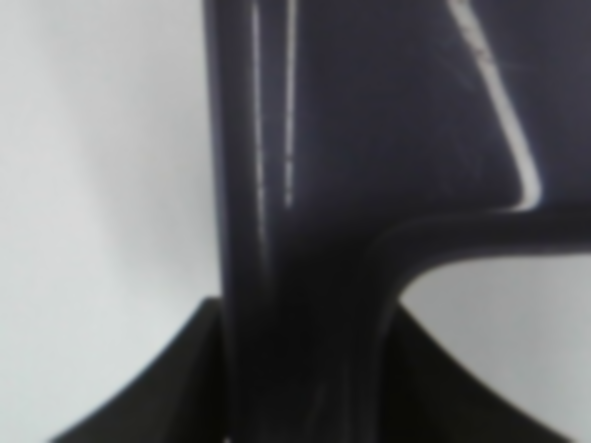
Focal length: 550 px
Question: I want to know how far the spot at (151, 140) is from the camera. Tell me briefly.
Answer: Roughly 7.3 inches from the viewpoint.

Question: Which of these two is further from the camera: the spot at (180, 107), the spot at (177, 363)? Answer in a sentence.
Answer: The spot at (180, 107) is deeper.

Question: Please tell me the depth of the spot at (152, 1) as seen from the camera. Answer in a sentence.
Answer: Its depth is about 6.7 inches.

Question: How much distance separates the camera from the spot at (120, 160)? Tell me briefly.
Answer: Approximately 7.4 inches.

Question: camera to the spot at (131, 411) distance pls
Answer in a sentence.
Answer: The camera is 3.0 inches from the spot at (131, 411).

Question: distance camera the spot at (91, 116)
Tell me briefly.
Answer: About 7.3 inches.

